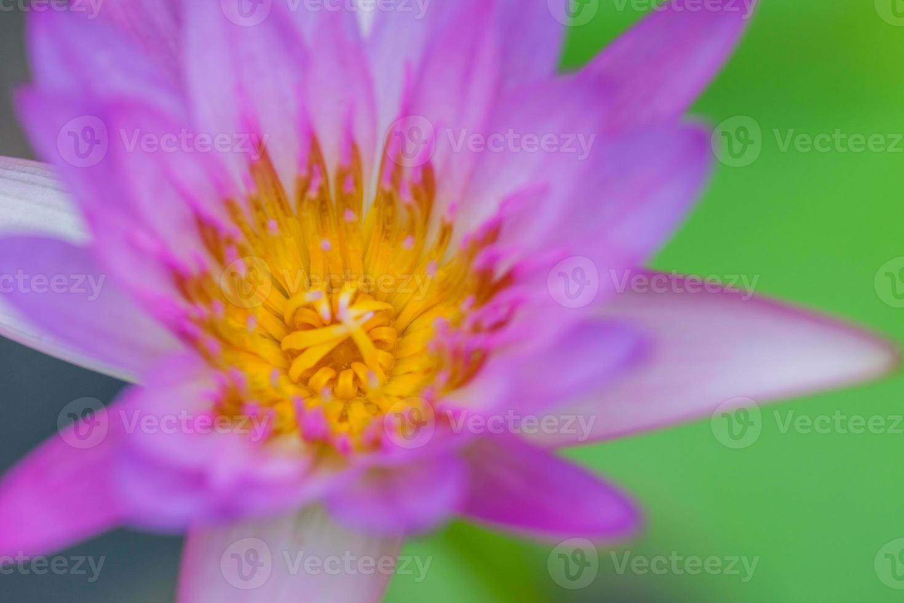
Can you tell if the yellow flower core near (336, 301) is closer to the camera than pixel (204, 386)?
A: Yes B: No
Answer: B
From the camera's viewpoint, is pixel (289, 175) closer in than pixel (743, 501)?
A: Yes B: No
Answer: A
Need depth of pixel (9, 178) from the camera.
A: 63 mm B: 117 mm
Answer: B
